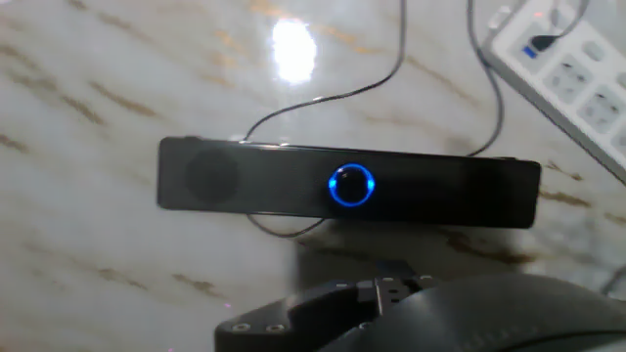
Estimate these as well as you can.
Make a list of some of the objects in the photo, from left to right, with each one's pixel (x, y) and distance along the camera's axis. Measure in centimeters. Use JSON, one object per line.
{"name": "black soundbar speaker", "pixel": [197, 174], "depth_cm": 36.6}
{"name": "black USB plug", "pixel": [539, 43], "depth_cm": 38.5}
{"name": "black cable", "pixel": [540, 43], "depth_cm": 38.5}
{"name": "white power strip", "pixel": [579, 82], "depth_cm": 39.7}

